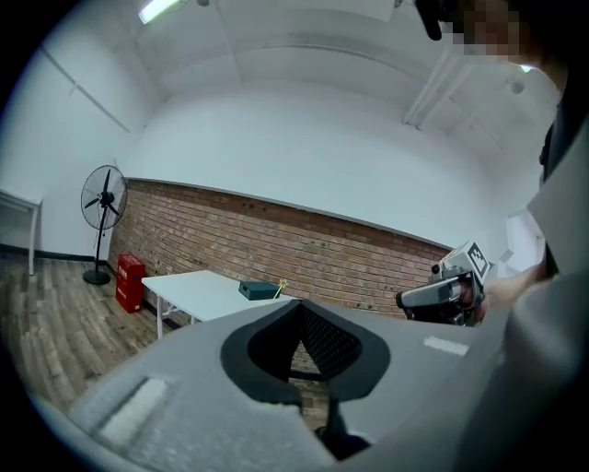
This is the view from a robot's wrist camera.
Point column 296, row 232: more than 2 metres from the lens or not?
nope

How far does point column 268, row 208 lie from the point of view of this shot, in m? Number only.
1.134

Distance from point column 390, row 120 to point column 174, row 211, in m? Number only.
2.536

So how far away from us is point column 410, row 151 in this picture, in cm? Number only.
104.0

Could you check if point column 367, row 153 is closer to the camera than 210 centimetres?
yep

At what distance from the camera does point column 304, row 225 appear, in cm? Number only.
110.7

